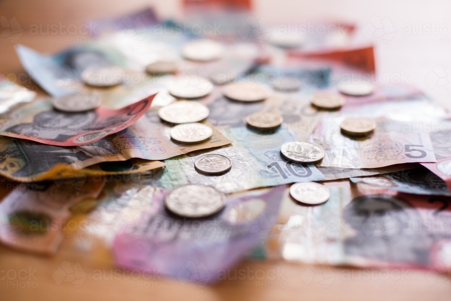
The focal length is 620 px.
Operator: For this image, determine the depth of the shiny coin at <195, 201>.
Robot: 29 cm.
Operator: Judging from the image, how far is the shiny coin at <195, 201> from the banknote at <244, 164>?
Robot: 4 cm.
Operator: Please estimate the real-world length of the shiny coin at <195, 201>, taking its longest visible dimension.
Robot: 3 cm.
